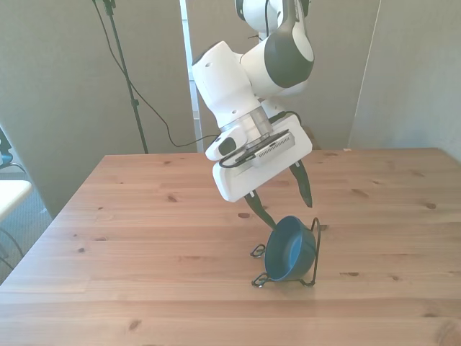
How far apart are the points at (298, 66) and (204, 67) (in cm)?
15.5
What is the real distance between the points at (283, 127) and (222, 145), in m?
0.128
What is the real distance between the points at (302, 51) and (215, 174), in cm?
25.1
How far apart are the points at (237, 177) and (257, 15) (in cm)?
37.8
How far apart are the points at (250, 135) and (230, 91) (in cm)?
8.0
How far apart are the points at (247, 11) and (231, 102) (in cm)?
29.6
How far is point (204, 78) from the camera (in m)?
0.469
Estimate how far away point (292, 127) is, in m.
0.530
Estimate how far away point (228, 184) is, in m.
0.496
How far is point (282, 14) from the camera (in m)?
0.520
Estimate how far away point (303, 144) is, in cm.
53.8
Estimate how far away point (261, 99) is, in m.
0.546
